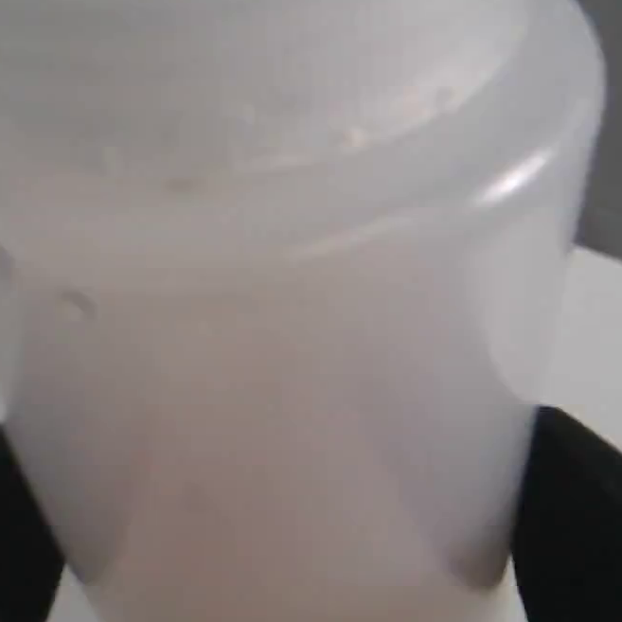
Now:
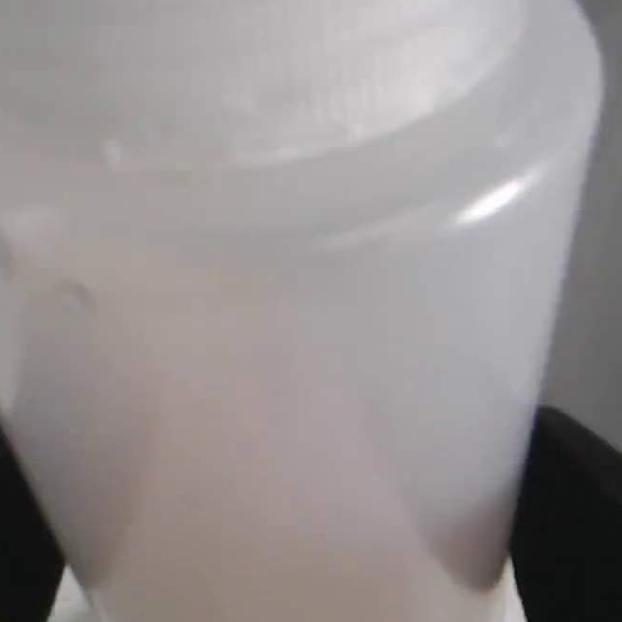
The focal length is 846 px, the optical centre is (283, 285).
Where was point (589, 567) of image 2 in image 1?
on the gripper
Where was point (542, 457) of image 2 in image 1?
on the gripper
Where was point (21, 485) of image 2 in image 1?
on the gripper
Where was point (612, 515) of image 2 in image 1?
on the gripper
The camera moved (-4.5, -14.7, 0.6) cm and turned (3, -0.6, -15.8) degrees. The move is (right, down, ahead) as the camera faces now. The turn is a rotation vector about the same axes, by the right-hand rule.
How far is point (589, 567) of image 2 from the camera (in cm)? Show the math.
Match in image 1: it moves with the camera, so can't triangulate
Depth ≈ 9.4 cm
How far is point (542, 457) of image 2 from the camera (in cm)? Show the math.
Match in image 1: it moves with the camera, so can't triangulate
Depth ≈ 10.7 cm
